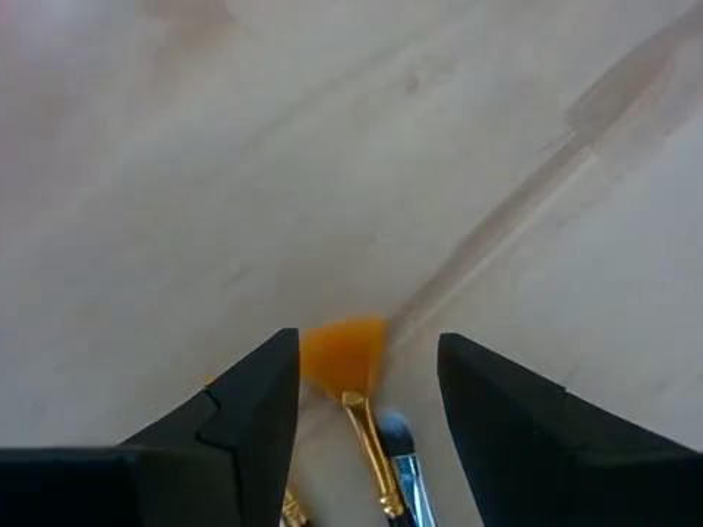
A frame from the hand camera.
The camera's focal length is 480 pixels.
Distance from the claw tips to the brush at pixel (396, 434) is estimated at 0.024 m.
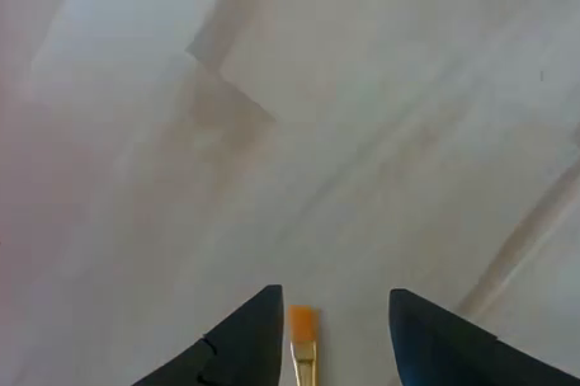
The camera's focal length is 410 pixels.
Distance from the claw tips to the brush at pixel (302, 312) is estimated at 0.028 m.
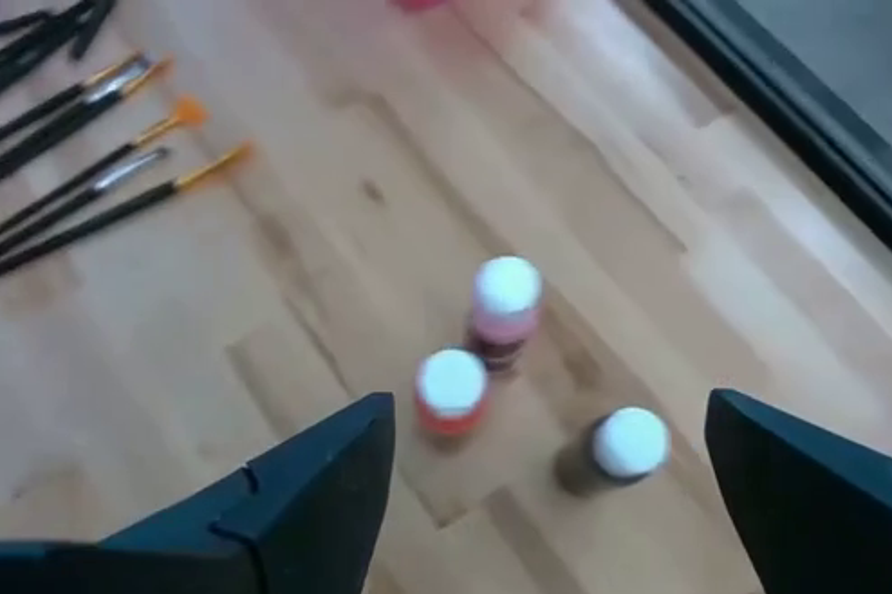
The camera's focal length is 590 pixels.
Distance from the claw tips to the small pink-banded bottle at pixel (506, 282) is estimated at 0.155 m.
